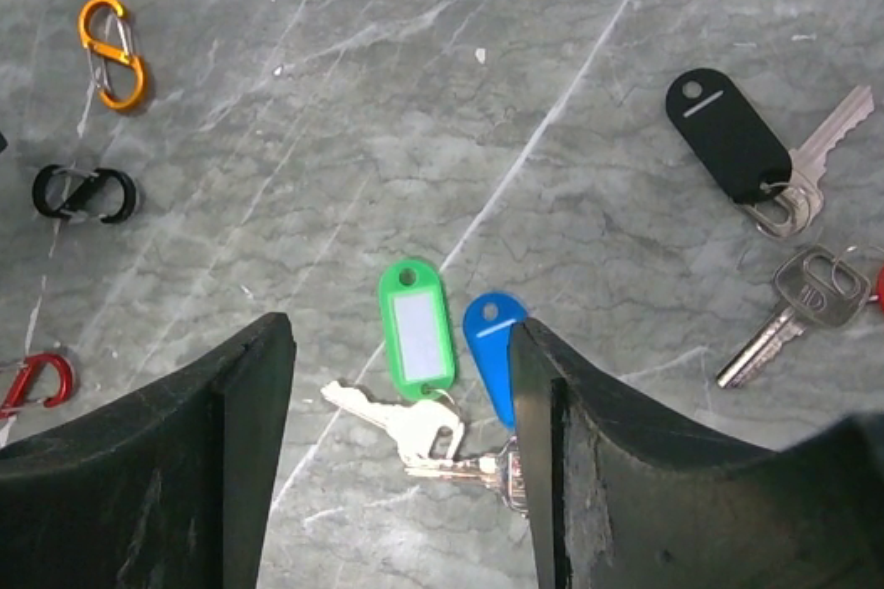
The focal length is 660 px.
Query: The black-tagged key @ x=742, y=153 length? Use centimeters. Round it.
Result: 5 cm.
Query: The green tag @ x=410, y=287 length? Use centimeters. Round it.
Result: 5 cm.
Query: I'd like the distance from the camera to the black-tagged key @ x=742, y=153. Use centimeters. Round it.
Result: 21 cm.
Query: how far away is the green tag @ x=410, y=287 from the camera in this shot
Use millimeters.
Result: 231 mm.
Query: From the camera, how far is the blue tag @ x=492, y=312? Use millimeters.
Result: 224 mm.
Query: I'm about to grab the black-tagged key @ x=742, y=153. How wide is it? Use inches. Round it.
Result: 1 in.
